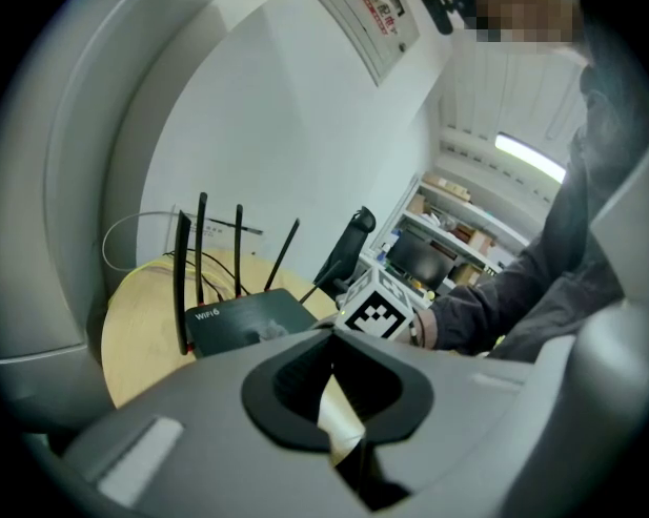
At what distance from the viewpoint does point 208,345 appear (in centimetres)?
18.1

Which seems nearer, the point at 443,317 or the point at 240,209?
the point at 443,317

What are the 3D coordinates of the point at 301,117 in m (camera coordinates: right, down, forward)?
(-0.076, -0.453, 0.403)

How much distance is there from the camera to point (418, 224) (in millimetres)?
1867

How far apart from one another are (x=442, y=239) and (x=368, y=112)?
177.2 cm

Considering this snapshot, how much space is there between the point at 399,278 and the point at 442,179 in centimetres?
128.5

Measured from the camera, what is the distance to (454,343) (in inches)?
6.79

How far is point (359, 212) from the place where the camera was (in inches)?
42.14

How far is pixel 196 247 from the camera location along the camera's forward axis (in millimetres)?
187

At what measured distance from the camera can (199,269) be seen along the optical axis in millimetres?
204

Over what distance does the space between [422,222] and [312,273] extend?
58.82 inches

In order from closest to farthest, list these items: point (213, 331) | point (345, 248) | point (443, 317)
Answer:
point (443, 317)
point (213, 331)
point (345, 248)

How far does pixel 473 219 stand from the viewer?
1.484 metres

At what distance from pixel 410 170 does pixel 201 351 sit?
2162 mm

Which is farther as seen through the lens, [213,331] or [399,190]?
[399,190]

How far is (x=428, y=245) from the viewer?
1.459 m

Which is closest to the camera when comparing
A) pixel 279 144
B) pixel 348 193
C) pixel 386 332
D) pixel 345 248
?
pixel 386 332

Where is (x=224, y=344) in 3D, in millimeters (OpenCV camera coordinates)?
(-148, 126, 197)

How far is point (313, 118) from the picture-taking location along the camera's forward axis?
0.428m

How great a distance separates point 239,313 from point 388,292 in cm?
25.2

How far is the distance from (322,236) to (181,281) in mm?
737

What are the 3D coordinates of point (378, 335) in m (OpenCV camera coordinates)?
(0.059, 0.086, 0.161)

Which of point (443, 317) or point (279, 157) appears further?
point (279, 157)
